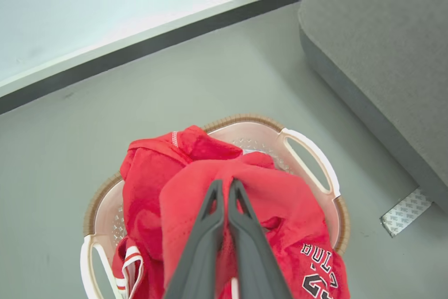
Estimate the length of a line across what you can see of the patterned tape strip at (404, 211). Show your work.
True span ≈ 4.4 cm
Edges: (398, 203), (412, 221)
Span in the image = √((412 − 398)² + (221 − 203)²) = 23 px
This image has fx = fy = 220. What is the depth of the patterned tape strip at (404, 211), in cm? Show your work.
Distance from the camera = focal length × true span / span in the image = 220 × 4.4 / 23 = 42.1 cm
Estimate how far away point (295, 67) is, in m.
0.561
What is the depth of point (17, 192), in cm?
43.3
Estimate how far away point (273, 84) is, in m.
0.540
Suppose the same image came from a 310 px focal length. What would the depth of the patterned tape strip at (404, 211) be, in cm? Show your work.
Distance from the camera = focal length × true span / span in the image = 310 × 4.4 / 23 = 59.3 cm
